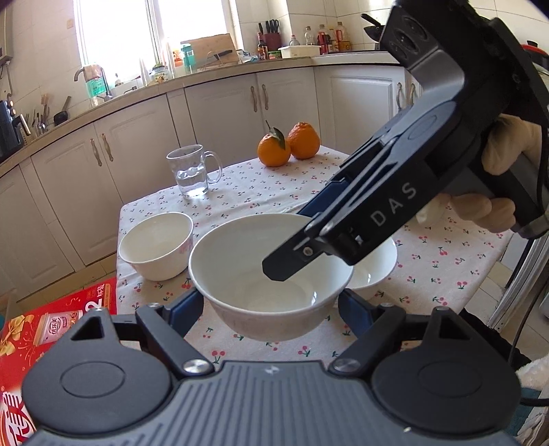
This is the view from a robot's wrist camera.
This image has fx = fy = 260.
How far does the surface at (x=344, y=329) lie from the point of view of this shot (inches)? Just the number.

9.0

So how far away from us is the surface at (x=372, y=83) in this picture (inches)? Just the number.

38.3

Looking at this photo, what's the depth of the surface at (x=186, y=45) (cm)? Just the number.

106.0

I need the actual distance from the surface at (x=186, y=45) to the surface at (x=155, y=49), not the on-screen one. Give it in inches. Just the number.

15.9

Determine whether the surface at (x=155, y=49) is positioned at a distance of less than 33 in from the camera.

No

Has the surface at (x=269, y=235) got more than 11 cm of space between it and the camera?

Yes

